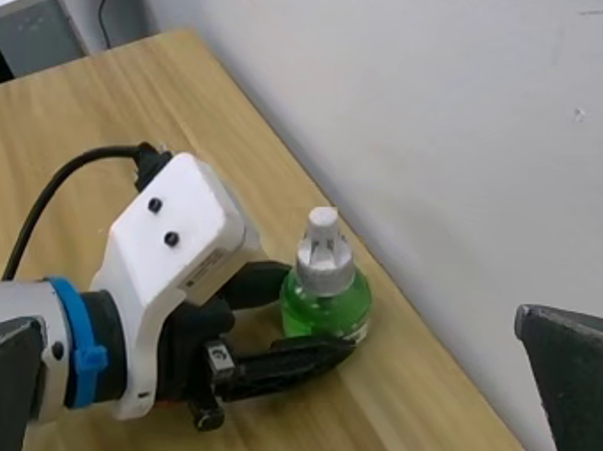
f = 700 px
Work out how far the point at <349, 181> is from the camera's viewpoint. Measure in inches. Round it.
About 17 inches.
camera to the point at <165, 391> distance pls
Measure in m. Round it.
About 0.28 meters.
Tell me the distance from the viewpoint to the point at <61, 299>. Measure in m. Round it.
About 0.27 meters.
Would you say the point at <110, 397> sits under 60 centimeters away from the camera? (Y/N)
Y.
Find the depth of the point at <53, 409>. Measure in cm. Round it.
About 25 centimeters.
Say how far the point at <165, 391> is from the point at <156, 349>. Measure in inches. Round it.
About 1 inch.
